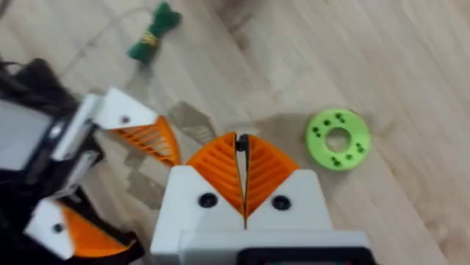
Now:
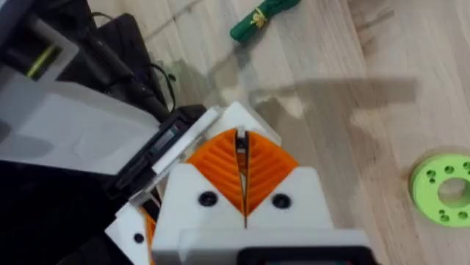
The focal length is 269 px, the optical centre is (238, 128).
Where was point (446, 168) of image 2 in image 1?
[326, 123]
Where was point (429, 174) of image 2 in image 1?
[316, 131]
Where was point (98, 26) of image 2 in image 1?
[12, 73]
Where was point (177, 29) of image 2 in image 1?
[86, 62]
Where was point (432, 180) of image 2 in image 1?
[318, 135]
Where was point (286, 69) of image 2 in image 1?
[185, 75]
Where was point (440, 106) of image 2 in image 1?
[307, 76]
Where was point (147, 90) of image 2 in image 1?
[44, 102]
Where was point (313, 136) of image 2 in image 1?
[221, 125]
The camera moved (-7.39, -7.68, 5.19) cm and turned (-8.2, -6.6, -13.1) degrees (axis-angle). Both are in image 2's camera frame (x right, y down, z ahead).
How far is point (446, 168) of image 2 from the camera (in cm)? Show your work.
Same point in image 1: (326, 123)
Lens distortion: small
Corrected for the turn = (326, 123) rotated by (8.2, 6.6, 13.1) degrees = (366, 108)
Disparity in x = 366 - 446 = -80 px
Pixels from centre = 366 - 238 = 128 px
Depth = (focal length × move right - pixels from centre × move ahead) / disparity = (269 × (-7.39) - 128 × 5.19) / (-80) = (-1987.91 - 664.32) / (-80) = -2652.23 / (-80) = 33.2 cm
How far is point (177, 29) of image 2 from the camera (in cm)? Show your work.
Same point in image 1: (86, 62)
Lens distortion: small
Corrected for the turn = (86, 62) rotated by (8.2, 6.6, 13.1) degrees = (140, -5)
Disparity in x = 140 - 177 = -37 px
Pixels from centre = 140 - 238 = -98 px
Depth = (focal length × move right - pixels from centre × move ahead) / disparity = (269 × (-7.39) - (-98) × 5.19) / (-37) = (-1987.91 - (-508.62)) / (-37) = -1479.29 / (-37) = 40.0 cm
